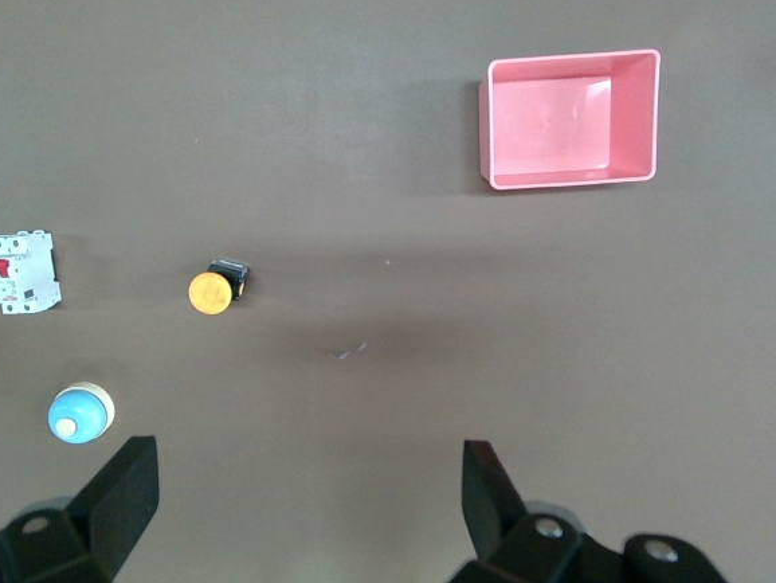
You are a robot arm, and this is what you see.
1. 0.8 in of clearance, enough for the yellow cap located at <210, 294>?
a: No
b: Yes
a
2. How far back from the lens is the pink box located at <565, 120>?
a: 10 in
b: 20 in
b
